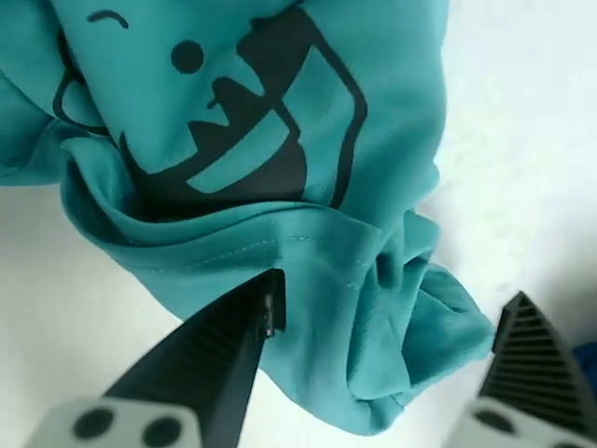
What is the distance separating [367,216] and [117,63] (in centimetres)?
8.1

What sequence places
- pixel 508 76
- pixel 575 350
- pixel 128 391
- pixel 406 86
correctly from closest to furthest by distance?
pixel 128 391 → pixel 406 86 → pixel 508 76 → pixel 575 350

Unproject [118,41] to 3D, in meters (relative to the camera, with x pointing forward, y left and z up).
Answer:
(0.113, 0.051, 0.049)

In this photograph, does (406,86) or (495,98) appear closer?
(406,86)

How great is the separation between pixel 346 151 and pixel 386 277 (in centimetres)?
4.3

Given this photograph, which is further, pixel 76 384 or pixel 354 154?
pixel 76 384

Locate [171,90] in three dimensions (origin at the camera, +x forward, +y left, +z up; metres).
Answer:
(0.119, 0.039, 0.038)

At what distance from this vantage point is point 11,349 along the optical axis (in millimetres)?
193

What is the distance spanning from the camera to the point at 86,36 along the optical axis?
112 mm

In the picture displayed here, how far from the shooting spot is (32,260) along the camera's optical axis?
18.0cm

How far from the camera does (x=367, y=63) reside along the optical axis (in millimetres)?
113

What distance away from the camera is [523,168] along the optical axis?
6.84 inches

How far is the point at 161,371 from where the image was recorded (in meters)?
0.086

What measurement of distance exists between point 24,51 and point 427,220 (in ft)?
0.479

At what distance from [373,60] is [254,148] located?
0.040m

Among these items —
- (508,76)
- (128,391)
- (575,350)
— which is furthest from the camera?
(575,350)

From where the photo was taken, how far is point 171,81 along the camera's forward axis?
0.119m

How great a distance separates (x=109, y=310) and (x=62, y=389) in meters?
0.051

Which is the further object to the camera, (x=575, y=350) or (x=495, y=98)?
(x=575, y=350)

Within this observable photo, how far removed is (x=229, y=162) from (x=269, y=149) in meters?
0.012

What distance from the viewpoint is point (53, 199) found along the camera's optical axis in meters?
0.171

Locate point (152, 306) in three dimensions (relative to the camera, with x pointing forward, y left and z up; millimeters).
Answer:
(188, 69, -37)

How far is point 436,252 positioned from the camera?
0.604ft
